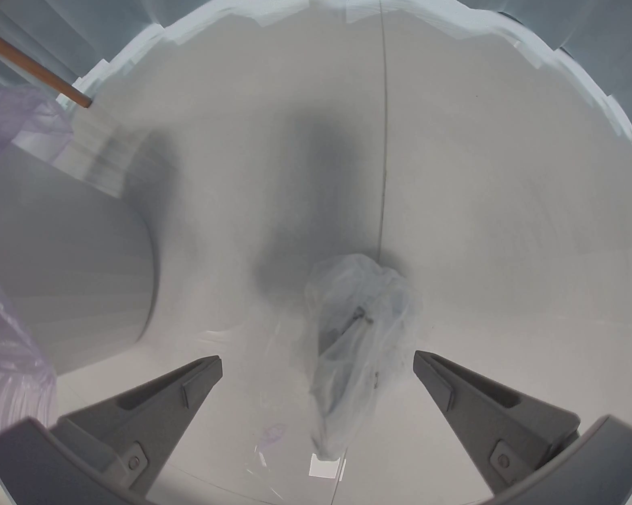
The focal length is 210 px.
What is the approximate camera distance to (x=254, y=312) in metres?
0.160

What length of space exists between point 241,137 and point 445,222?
0.677ft

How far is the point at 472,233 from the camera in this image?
161 mm

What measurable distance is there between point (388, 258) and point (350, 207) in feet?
0.171

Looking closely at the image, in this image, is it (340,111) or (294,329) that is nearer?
(294,329)

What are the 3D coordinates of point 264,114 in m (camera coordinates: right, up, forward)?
(-0.054, 0.142, 0.190)

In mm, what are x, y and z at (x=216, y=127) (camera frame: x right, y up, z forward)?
(-106, 133, 191)

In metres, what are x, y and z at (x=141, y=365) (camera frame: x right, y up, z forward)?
(-0.179, -0.114, 0.157)

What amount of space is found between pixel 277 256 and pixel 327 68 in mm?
228

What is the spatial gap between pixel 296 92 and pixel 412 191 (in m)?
0.162

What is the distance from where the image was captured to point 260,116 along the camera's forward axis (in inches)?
7.48

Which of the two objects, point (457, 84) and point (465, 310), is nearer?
point (465, 310)

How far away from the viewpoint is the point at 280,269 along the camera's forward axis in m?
0.164

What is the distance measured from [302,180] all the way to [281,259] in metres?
0.069

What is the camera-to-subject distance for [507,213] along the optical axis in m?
0.162

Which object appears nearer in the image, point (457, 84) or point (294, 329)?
point (294, 329)

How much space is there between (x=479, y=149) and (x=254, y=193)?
233 millimetres

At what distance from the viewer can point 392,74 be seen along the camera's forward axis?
192 mm

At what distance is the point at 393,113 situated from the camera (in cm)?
18.4

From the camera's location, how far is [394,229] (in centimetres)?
16.6

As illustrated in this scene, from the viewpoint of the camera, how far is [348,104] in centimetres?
18.8
